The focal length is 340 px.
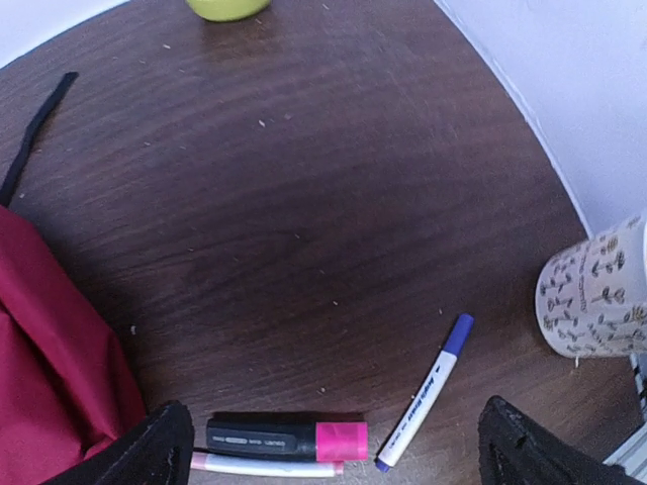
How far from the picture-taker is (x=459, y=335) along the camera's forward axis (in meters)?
0.22

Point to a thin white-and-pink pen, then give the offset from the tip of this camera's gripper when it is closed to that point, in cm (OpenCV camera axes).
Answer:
(265, 466), offset (-4.3, 9.4, 9.7)

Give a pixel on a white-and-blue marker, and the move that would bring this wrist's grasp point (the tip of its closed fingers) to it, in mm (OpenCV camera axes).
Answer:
(425,392), offset (63, 47, 115)

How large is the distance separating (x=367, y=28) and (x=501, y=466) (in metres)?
0.39

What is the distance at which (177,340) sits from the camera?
0.725 feet

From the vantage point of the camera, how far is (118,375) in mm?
185

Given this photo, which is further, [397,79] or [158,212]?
[397,79]

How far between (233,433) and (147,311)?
0.11 meters

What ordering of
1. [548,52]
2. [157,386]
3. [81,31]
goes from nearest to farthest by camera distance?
1. [157,386]
2. [548,52]
3. [81,31]

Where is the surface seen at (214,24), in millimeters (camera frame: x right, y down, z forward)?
(-129, -245, 323)

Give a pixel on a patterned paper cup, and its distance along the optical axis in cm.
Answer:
(596, 297), 16.0 cm

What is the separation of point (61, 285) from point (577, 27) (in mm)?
502

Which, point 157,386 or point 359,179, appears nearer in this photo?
point 157,386

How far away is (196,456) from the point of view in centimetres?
19.1

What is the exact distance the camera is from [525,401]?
0.21 metres

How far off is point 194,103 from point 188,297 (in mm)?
178

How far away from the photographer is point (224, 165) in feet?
0.87

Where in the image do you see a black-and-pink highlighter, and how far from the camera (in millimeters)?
[288,440], 189 millimeters

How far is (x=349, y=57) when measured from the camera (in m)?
0.31

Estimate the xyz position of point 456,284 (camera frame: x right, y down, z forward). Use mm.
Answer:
(94, 32, 239)

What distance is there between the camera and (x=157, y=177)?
0.26 meters
